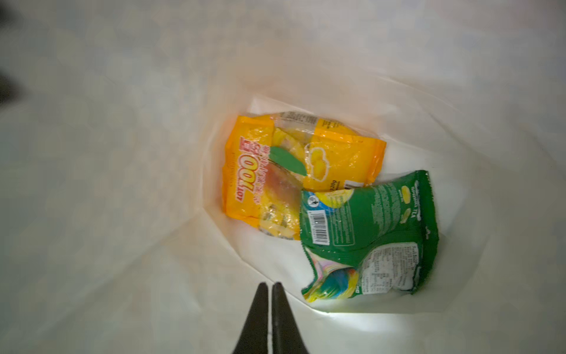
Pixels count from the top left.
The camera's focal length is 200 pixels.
With a gradient filter shading the upper part of the frame, which of the green packet at column 368, row 230 or the yellow-orange plastic packet at column 289, row 151 receives heavier shading?
[A] the green packet [B] the yellow-orange plastic packet
[B]
From the camera's own point of view, is the green packet at column 368, row 230 toward its left or right?
[A] right [B] left
[A]
The green packet at column 368, row 230 would end up on which side, right or left, if the picture were turned through 180°?
[A] right [B] left
[B]
